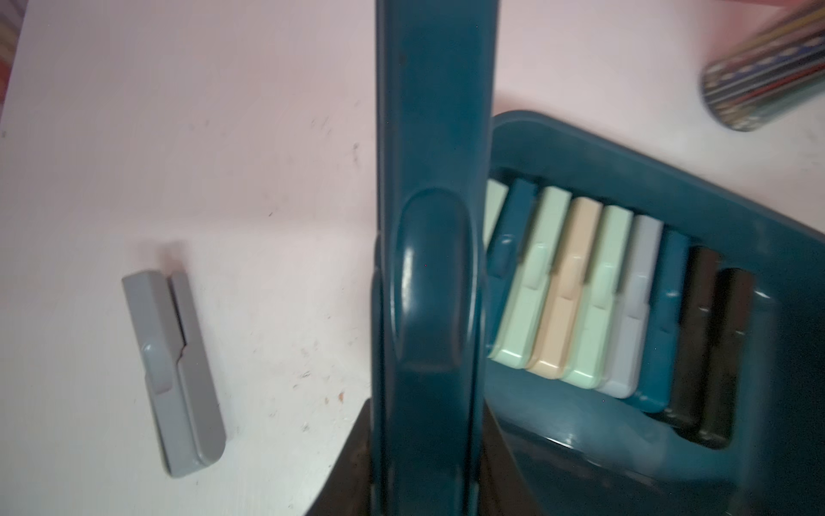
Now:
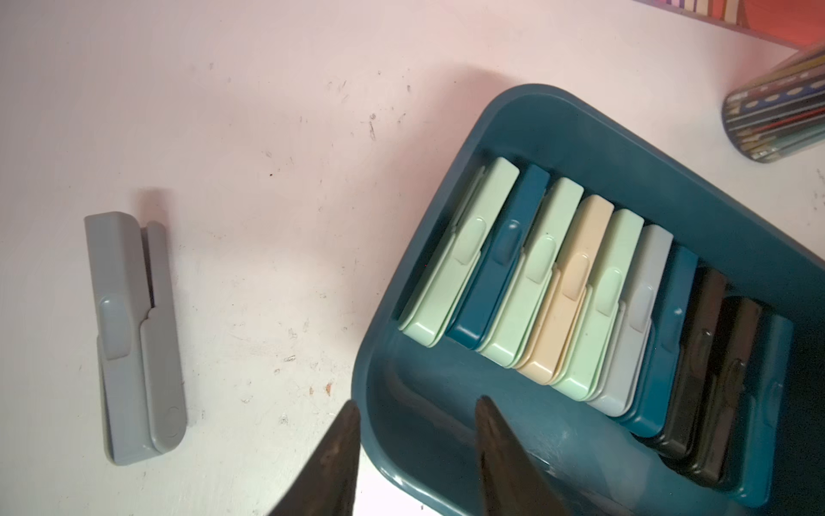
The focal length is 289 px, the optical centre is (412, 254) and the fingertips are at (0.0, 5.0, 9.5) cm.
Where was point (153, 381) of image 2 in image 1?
[193, 407]
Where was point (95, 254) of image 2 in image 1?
[133, 308]
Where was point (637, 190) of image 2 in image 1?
[622, 186]
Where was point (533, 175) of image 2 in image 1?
[520, 189]
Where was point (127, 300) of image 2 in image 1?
[164, 343]
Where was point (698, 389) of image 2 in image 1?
[699, 364]
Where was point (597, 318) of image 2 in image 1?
[595, 313]
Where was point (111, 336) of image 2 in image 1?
[156, 374]
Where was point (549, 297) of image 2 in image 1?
[548, 300]
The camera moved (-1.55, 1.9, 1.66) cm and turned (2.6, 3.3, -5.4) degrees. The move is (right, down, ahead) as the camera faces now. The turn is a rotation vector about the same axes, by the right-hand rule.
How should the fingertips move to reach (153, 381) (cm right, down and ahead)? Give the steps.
Match in image 1: (193, 407)
Lens distortion: small, but non-square pixels can throw off triangulation
Depth ≈ 17.1 cm
Right of the camera ≈ -15.4 cm
Down from the camera ≈ 7.1 cm
From the fingertips = (right, down, depth) - fingertips = (-15.4, 7.1, 17.1) - (0.0, 5.0, 9.5) = (-15.4, 2.1, 7.6) cm
Between the fingers? no
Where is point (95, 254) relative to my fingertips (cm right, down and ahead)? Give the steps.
Match in image 1: (133, 308)
Lens distortion: small, but non-square pixels can throw off triangulation
Depth ≈ 17.2 cm
Right of the camera = (x - centre x) · depth / focal length = (95 - 412) · 17.2 / 289 = -18.9 cm
Down from the camera = (y - centre y) · depth / focal length = (254 - 254) · 17.2 / 289 = 0.0 cm
From the fingertips = (right, down, depth) - fingertips = (-18.9, 0.0, 17.2) - (0.0, 5.0, 9.5) = (-18.9, -5.0, 7.7) cm
Between the fingers? no
